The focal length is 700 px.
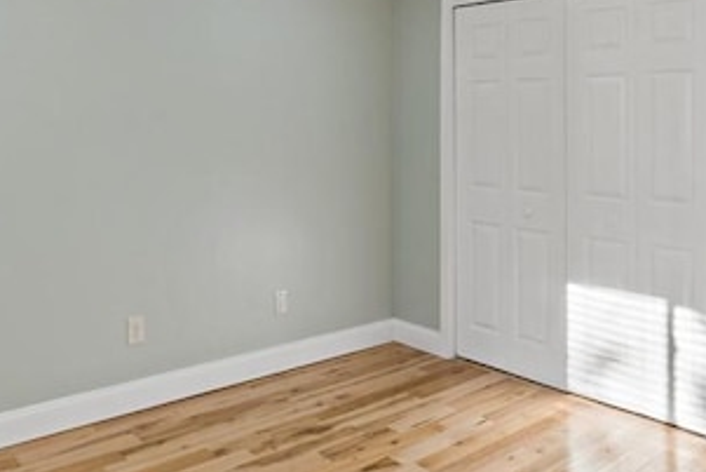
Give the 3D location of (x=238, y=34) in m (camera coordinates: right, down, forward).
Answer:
(-0.63, -1.14, 3.93)

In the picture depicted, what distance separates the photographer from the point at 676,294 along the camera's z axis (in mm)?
3255

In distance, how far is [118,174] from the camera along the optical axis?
3616 millimetres

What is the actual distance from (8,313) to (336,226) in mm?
1871

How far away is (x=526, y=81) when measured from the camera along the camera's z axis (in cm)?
386

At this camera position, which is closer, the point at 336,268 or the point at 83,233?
the point at 83,233

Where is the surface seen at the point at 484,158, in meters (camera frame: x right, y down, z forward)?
(0.81, -0.48, 4.18)

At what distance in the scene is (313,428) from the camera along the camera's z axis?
3504 mm

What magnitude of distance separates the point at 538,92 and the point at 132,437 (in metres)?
2.70

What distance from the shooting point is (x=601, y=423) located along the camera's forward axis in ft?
11.2

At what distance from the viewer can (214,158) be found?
3.94 meters

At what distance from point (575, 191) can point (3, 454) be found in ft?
9.73

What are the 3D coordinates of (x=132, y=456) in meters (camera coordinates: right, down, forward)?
(-0.94, 0.94, 3.30)

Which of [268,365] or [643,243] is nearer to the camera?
[643,243]

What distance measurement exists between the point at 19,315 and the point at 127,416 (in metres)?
0.73

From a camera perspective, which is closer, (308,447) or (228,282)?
(308,447)

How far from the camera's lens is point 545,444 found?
10.6ft

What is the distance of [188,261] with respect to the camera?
3904 mm

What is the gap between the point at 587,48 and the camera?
137 inches

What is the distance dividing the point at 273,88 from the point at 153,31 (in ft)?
2.47

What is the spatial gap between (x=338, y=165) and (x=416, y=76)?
2.58 feet
